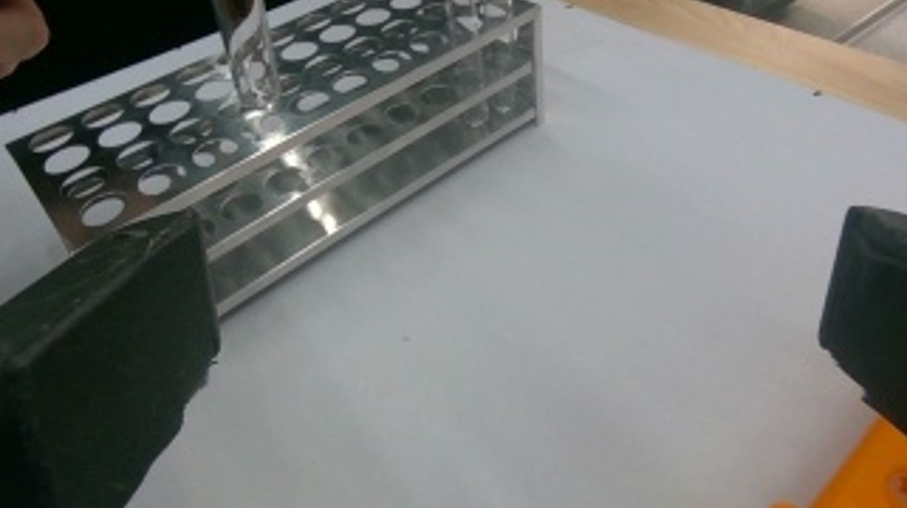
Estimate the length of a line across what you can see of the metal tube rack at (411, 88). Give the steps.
Physical size ≈ 24.2 cm
Edges: (70, 248), (537, 42)
Size in the image = √((537 - 70)² + (248 - 42)²) = 510 px
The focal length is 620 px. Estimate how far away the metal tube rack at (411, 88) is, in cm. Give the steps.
Depth = focal length × physical size / size in the image = 620 × 24.2 / 510 = 29.4 cm
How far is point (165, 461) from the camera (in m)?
0.24
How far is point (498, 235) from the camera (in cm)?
30.7
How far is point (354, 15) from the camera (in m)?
0.33
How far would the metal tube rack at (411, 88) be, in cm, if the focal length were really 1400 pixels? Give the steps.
Depth = focal length × physical size / size in the image = 1400 × 24.2 / 510 = 66.4 cm
